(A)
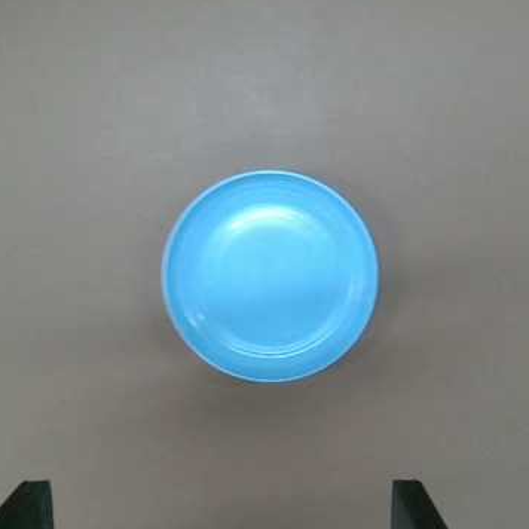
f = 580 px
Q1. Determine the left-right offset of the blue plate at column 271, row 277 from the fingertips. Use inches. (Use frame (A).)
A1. In the left-right direction, the blue plate at column 271, row 277 is displaced from the claw by 0.8 in right.

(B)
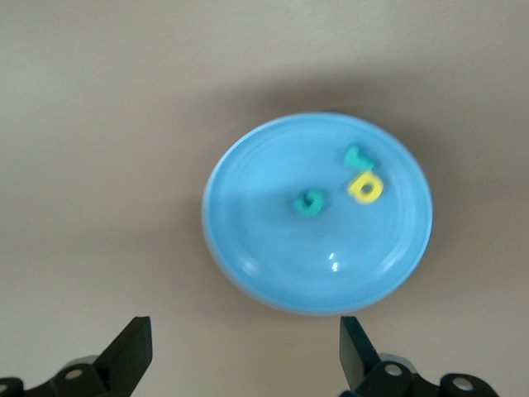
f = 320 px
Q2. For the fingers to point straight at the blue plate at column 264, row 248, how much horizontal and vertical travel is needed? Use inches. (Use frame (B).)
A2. To line the gripper up with the blue plate at column 264, row 248, it should move 0.3 in right and 0.1 in up.

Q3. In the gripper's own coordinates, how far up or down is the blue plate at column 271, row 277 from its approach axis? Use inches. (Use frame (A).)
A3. Viewed through the wrist-mounted camera, the blue plate at column 271, row 277 is displaced vertically from the gripper's boresight by 1.0 in up.

